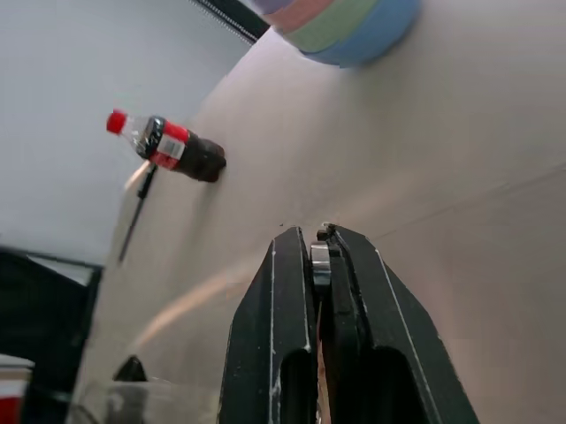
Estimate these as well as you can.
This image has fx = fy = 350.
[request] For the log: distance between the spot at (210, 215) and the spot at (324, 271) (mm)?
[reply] Around 421 mm
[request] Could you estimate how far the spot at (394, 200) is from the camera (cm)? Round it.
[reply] Around 25 cm
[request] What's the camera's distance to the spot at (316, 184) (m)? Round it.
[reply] Around 0.33 m
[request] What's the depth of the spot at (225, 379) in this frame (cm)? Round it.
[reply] Around 6 cm
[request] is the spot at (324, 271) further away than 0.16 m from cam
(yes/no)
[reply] No
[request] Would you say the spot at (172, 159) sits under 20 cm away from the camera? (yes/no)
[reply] No
